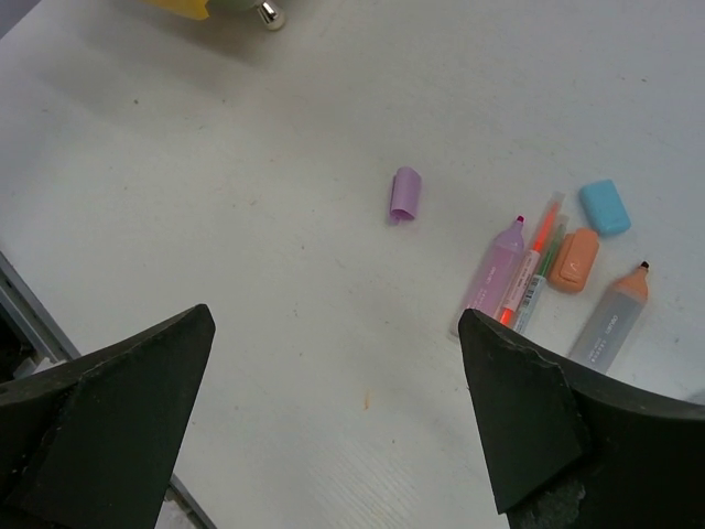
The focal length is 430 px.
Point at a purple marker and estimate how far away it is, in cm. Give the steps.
Pixel: (492, 276)
Endpoints: (478, 271), (507, 284)
Apparent size = √((507 - 478)² + (284 - 271)²) = 32 px
Real size ≈ 2.3 cm
Depth = focal length × real size / apparent size = 430 × 2.3 / 32 = 30.9 cm
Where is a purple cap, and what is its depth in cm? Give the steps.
Pixel: (408, 181)
Endpoints: (401, 219), (409, 168)
Apparent size = √((409 - 401)² + (219 - 168)²) = 52 px
Real size ≈ 4.1 cm
Depth = focal length × real size / apparent size = 430 × 4.1 / 52 = 33.9 cm
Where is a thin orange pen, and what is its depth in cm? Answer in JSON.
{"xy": [530, 263], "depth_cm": 31.8}
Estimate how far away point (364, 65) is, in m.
0.412
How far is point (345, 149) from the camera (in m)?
0.388
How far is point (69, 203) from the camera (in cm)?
43.8
